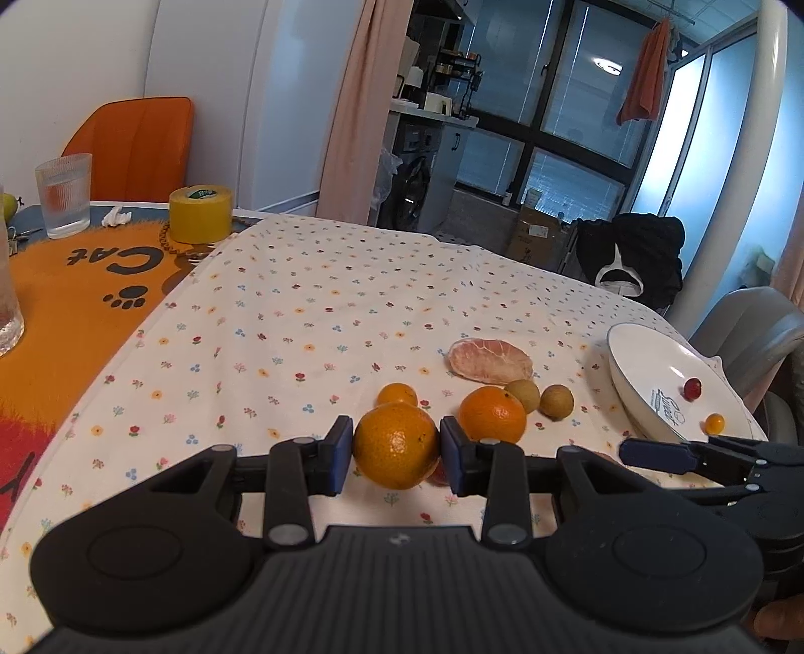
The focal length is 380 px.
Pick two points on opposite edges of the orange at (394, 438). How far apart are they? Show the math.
Physical size: about 3.6 cm
Opposite edges: (393, 400), (397, 490)
Apparent size = sqrt((397 - 393)^2 + (490 - 400)^2) = 90 px
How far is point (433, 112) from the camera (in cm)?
158.9
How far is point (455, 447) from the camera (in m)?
0.117
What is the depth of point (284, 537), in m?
0.058
